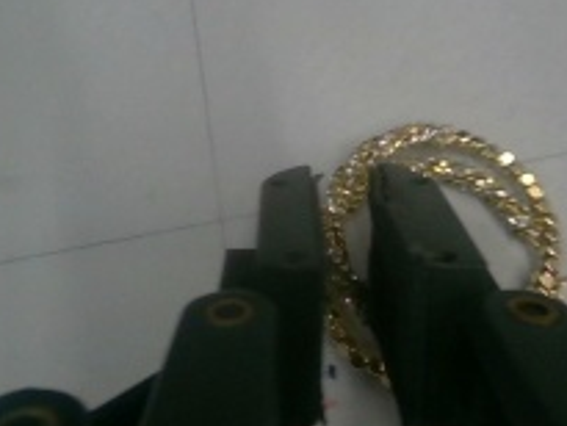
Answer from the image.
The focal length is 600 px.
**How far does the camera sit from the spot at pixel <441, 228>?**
Looks like 8.0cm.

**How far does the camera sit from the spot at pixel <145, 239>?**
Looks like 12.3cm.

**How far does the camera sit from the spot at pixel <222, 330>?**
Looks like 6.7cm.

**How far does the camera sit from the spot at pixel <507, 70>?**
Looks like 12.5cm.

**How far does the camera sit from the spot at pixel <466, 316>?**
Looks like 7.2cm.

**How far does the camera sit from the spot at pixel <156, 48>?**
Looks like 13.7cm.

